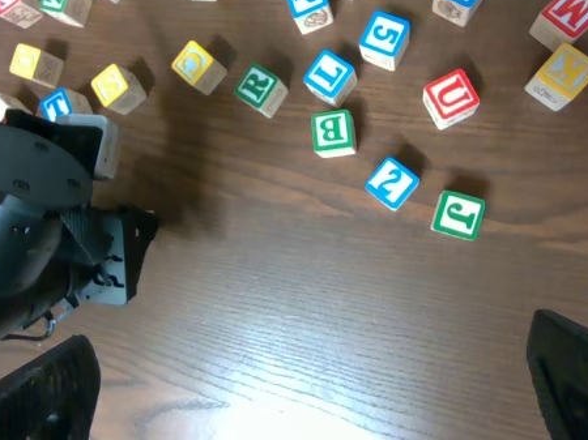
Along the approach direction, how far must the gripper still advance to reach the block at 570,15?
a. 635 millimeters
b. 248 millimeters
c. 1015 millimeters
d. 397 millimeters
b.

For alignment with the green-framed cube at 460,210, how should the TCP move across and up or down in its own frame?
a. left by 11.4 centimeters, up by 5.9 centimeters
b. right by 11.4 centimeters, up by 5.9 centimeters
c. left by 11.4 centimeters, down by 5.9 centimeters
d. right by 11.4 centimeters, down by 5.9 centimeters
d.

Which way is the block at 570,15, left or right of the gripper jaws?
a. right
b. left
a.

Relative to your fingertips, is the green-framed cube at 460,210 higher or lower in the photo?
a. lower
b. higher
b.

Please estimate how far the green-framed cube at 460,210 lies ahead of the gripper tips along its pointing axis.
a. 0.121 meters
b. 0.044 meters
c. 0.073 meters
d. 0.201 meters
d.

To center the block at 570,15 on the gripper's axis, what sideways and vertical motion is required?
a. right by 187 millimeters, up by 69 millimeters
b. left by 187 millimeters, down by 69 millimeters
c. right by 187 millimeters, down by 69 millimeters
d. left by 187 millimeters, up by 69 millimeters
a.

